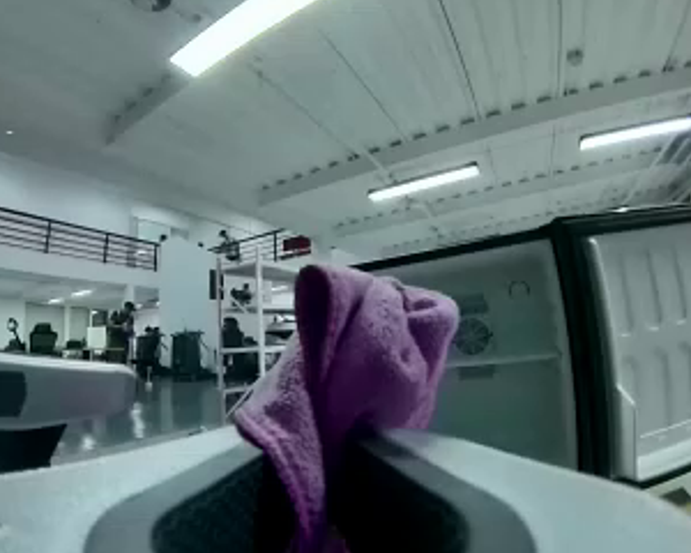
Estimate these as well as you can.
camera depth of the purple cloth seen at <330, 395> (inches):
3.6
